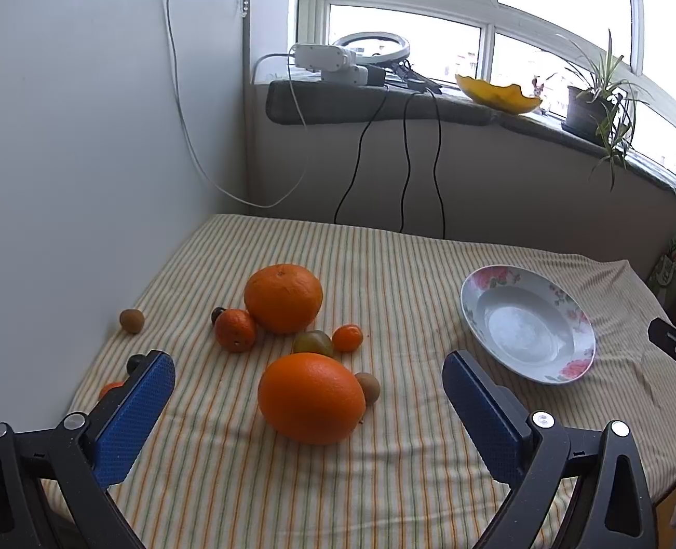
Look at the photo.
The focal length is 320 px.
<question>What depth does the camera see the white panel at pixel (56, 149) at?</question>
<answer>0.164 m</answer>
<question>What depth does the camera see pixel (382, 444) at?</question>
<answer>0.218 m</answer>
<question>What depth does the camera see pixel (306, 3) at?</question>
<answer>0.894 m</answer>
<question>What depth does the camera see pixel (476, 203) at?</question>
<answer>0.595 m</answer>
<question>What depth does the camera see pixel (424, 259) at?</question>
<answer>0.423 m</answer>
